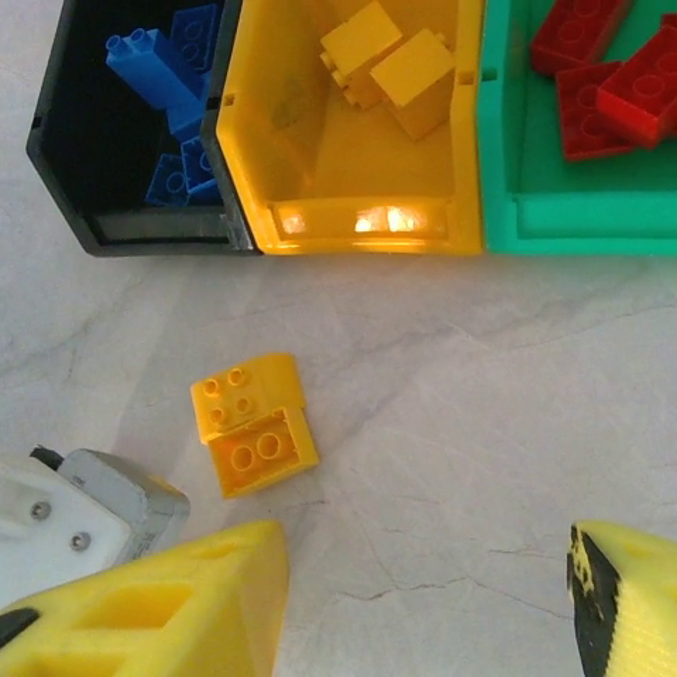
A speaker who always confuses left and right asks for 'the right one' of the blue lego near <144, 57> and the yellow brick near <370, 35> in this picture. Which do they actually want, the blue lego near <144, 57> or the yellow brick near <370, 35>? The blue lego
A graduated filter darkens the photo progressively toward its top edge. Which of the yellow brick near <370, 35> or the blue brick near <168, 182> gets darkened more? The yellow brick
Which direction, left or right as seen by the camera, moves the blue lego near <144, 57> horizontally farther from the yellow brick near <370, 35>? Left
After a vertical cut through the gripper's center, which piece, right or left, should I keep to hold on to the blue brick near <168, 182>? Left
